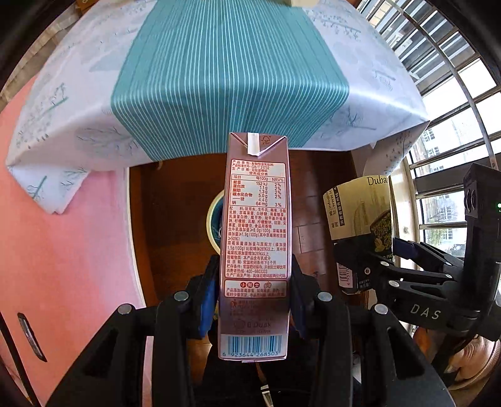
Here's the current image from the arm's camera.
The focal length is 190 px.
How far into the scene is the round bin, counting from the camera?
55.4 centimeters
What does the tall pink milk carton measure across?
3.7 centimeters
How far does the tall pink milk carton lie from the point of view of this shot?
10.0 centimeters
